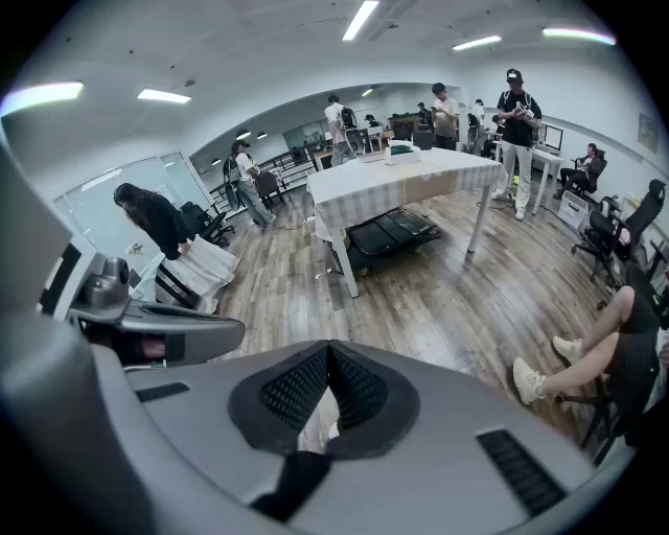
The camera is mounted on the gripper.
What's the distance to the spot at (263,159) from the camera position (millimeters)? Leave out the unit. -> 4073
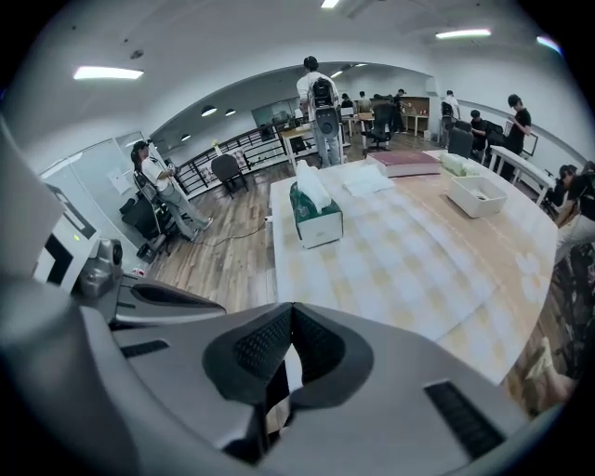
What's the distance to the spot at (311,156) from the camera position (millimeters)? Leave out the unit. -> 3120
